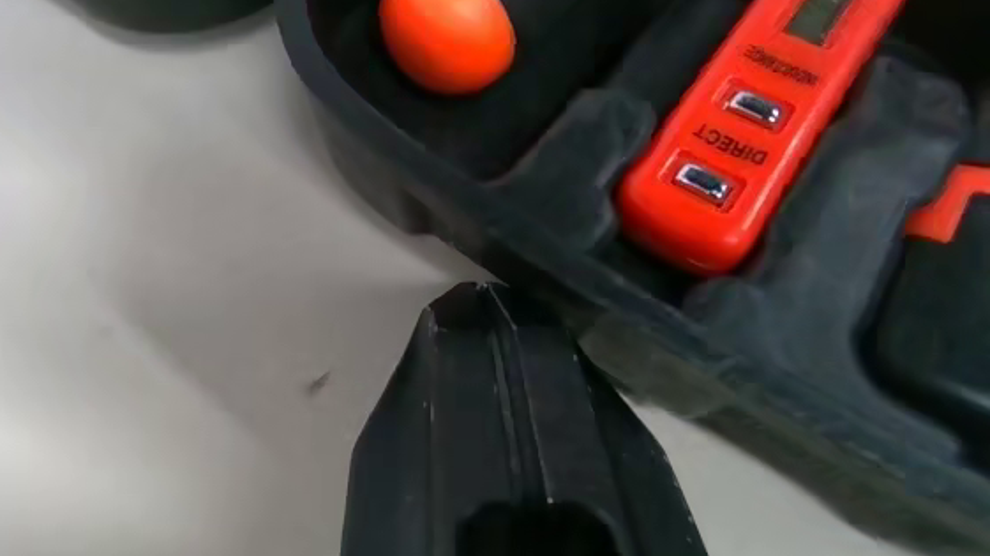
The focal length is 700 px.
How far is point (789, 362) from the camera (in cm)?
7.7
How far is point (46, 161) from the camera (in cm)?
10.8
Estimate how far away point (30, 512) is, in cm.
8.9
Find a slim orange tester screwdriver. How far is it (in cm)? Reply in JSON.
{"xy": [779, 78], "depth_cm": 9.3}
